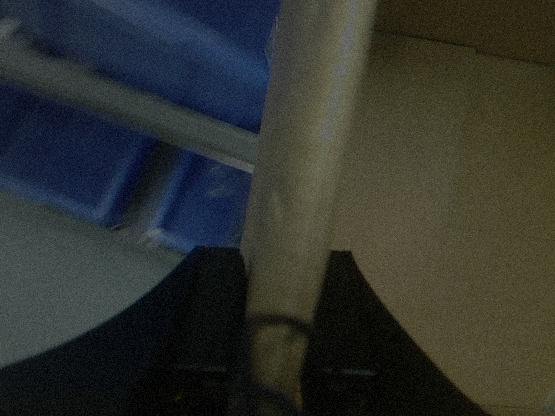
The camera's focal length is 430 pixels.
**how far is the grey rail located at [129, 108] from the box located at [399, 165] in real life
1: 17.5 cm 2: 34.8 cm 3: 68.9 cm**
2

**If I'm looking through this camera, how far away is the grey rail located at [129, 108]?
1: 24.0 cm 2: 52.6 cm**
2

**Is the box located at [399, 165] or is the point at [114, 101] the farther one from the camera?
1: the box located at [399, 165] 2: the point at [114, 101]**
2

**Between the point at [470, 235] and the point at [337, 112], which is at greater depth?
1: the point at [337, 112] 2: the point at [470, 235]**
2

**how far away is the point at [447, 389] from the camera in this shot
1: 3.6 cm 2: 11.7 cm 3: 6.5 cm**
3

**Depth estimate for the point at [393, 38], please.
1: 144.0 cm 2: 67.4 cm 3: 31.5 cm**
3

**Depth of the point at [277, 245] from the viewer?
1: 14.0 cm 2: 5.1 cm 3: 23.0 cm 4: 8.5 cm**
4

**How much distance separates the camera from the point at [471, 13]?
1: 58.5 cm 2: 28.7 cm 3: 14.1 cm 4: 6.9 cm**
2

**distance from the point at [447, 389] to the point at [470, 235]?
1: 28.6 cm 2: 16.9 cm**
1

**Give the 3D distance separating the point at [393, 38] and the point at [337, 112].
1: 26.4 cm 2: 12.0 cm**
1

